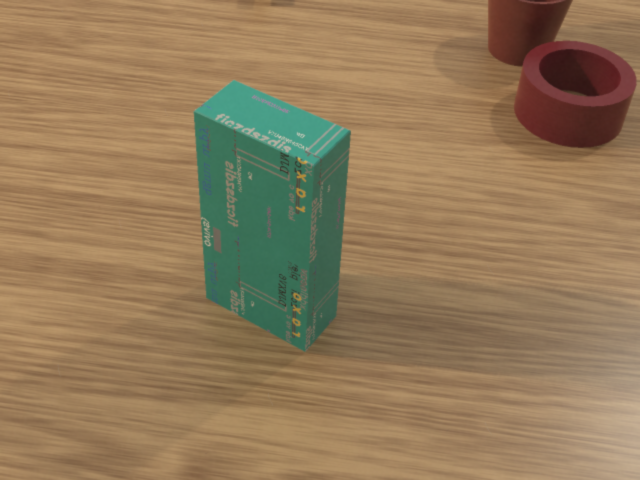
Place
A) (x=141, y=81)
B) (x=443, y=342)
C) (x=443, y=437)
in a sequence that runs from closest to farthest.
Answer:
(x=443, y=437)
(x=443, y=342)
(x=141, y=81)

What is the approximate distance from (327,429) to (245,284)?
4.75 inches

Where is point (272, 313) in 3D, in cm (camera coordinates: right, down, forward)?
(-3.5, 5.4, 69.5)

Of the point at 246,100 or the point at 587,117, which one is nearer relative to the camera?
the point at 246,100

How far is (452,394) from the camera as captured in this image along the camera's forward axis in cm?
68.0

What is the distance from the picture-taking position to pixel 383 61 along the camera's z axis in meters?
0.972

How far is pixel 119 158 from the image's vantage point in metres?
0.848

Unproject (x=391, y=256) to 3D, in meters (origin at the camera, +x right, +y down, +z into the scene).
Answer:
(0.058, 0.013, 0.775)

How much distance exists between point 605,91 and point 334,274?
1.292 feet

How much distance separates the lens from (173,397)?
669 mm

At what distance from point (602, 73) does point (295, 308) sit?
0.431 metres

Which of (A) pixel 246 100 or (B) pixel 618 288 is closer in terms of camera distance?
(A) pixel 246 100

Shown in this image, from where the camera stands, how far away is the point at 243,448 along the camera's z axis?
2.106 ft

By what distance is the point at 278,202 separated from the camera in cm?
61.4

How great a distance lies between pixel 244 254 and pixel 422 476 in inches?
7.66

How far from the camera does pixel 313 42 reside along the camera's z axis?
3.252ft

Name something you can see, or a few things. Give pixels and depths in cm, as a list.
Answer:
- box [271, 210]: 62.3 cm

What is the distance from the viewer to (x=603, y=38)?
1.018m
